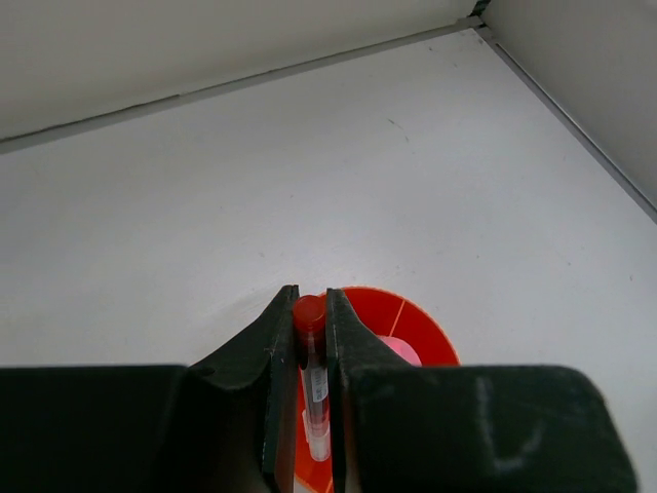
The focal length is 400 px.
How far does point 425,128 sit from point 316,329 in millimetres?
470

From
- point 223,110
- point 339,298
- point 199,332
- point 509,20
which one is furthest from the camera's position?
point 509,20

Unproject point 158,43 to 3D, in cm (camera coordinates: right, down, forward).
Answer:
(-17.8, -21.5, 41.0)

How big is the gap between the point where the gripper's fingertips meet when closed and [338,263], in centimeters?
26.7

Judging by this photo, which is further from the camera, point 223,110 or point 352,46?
point 352,46

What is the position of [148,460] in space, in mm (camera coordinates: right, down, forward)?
(-16, 18, 34)

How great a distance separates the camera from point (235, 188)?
42.9 cm

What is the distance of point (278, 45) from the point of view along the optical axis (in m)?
0.498

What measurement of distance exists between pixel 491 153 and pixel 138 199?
438 millimetres

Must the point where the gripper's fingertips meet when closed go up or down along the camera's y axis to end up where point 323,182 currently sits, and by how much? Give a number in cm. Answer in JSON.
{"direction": "up", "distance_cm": 9.6}

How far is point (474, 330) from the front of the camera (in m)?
0.417

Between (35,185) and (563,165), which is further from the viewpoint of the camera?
(563,165)

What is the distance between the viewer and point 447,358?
29.8 cm

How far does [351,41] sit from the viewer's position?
0.559 meters

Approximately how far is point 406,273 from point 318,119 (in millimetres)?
220

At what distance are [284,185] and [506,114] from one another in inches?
14.03

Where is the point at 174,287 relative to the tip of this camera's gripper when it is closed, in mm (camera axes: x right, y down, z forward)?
(-140, 16, 221)

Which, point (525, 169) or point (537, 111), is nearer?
point (525, 169)

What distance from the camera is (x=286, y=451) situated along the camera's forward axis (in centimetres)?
9.9

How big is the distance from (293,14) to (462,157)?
0.271 meters

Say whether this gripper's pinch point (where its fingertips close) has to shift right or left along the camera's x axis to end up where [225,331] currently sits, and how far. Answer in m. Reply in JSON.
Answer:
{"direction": "left", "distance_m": 0.090}

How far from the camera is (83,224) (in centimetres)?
37.7

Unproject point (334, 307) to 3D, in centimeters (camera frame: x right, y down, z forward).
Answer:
(0.1, 1.6, 11.9)

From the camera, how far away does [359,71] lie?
55.1 centimetres

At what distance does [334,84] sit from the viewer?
52.8cm

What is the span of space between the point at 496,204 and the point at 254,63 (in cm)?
35.1

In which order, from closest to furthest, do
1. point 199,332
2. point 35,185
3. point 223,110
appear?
point 199,332
point 35,185
point 223,110
